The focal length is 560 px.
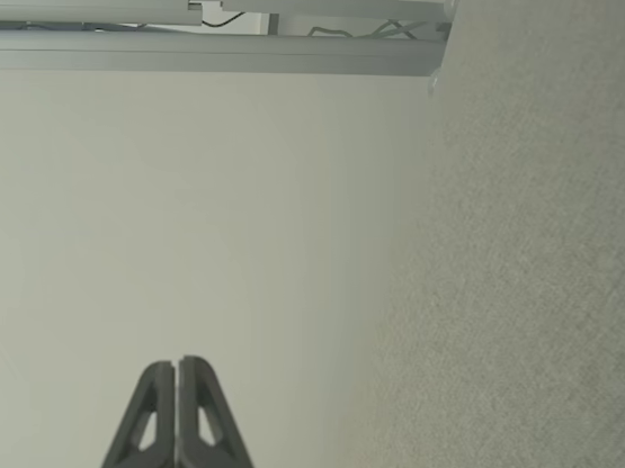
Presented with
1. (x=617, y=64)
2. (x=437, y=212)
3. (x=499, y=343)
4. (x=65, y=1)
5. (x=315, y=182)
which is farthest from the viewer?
(x=315, y=182)

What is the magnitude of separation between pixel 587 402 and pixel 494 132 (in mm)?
132

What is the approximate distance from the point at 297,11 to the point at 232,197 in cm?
20.7

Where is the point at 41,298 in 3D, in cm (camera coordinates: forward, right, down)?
(69.6, -36.4, 8.1)

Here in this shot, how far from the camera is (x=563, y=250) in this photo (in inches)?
9.19

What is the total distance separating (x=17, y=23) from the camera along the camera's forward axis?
1.907 feet

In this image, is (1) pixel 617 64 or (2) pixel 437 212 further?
(2) pixel 437 212

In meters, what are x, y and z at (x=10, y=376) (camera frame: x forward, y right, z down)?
(0.737, -0.443, 0.205)

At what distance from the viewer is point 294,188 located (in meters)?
0.705

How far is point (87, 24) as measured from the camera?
0.598 m

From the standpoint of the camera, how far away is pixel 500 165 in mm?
283

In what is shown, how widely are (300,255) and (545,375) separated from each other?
52.2 centimetres

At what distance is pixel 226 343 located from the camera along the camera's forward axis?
0.784m

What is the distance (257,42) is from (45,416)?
613 millimetres

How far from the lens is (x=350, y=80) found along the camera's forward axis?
26.30 inches

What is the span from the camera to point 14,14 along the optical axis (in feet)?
1.847

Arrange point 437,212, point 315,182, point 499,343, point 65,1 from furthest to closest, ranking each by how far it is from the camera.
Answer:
point 315,182 → point 65,1 → point 437,212 → point 499,343

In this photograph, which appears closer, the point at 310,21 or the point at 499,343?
the point at 499,343

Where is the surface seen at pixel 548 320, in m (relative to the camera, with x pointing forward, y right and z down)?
(0.236, 0.087, 0.034)

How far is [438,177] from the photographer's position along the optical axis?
0.348 m

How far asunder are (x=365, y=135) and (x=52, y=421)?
614 millimetres

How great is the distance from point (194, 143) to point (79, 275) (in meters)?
0.230
